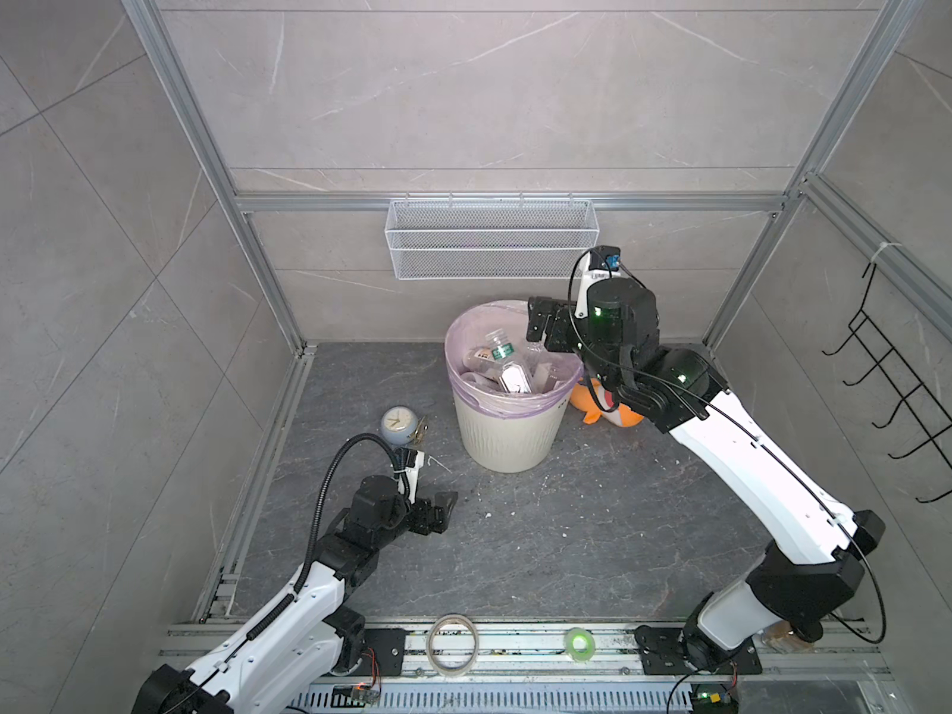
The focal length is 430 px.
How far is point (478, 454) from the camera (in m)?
0.989
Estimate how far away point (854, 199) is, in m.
0.805
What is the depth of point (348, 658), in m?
0.660
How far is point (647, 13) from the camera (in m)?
0.700
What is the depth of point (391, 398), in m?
1.105
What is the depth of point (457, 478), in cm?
96.9
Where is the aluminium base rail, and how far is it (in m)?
(395, 669), 0.734 m
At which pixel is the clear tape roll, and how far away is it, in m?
(445, 617), 0.773 m
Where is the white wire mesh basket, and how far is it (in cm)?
(435, 245), 95.2 cm
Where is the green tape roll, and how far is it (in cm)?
(580, 644), 76.8 cm
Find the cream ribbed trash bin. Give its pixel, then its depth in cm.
(529, 440), 85.2 cm
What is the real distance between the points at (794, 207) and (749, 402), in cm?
46.2
